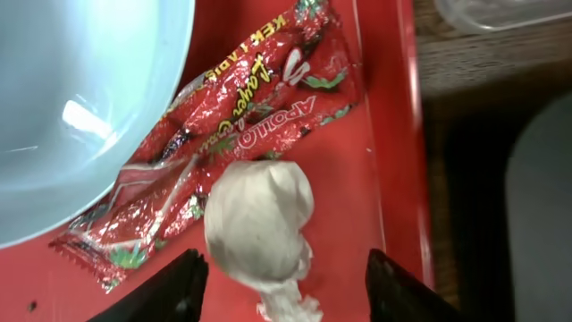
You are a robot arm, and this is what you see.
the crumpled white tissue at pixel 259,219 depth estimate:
10.3 cm
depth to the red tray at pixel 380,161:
12.7 cm
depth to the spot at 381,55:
11.4 cm
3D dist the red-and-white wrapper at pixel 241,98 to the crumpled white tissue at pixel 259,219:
4.2 cm
